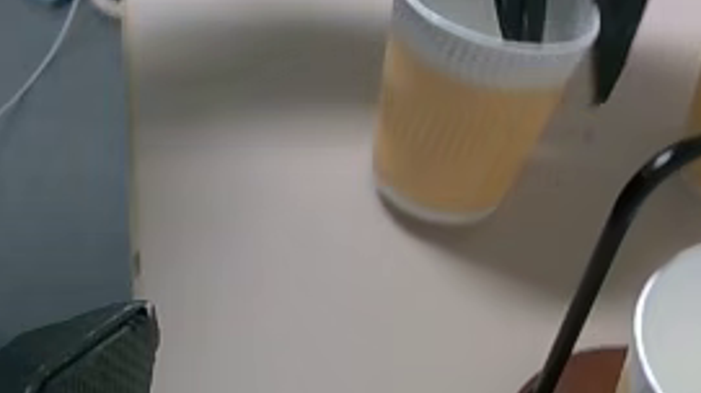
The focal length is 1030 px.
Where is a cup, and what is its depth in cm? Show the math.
Location: (472, 96)
Opposite edges: (384, 73), (561, 98)
Span in the image = sqrt((561 - 384)^2 + (98 - 73)^2) = 179 px
True span ≈ 6.2 cm
Distance = focal length * true span / span in the image = 1030 * 6.2 / 179 = 35.7 cm
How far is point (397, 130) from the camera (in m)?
0.372
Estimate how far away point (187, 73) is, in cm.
43.7
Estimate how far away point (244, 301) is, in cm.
36.5
